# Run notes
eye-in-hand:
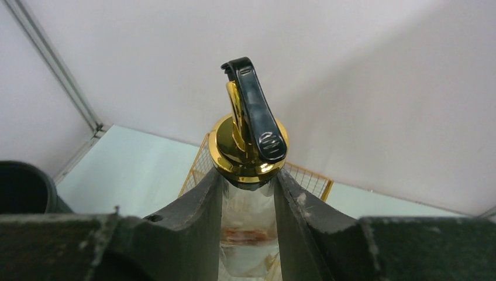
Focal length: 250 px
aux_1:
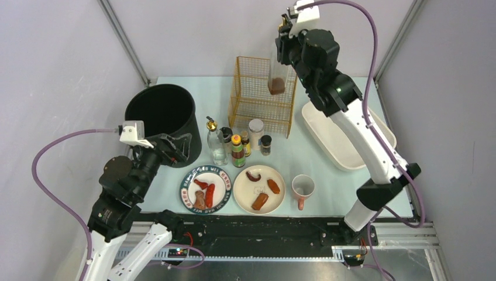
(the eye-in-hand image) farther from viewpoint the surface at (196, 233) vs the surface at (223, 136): the surface at (223, 136)
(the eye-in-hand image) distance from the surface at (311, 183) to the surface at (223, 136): 642 millimetres
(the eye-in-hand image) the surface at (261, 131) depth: 78 millimetres
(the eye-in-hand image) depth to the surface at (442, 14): 363 millimetres
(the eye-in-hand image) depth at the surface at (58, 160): 768 millimetres
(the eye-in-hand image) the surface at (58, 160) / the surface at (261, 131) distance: 912 millimetres
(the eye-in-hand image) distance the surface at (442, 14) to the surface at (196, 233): 466 millimetres
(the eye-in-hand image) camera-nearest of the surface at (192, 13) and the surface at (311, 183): the surface at (192, 13)
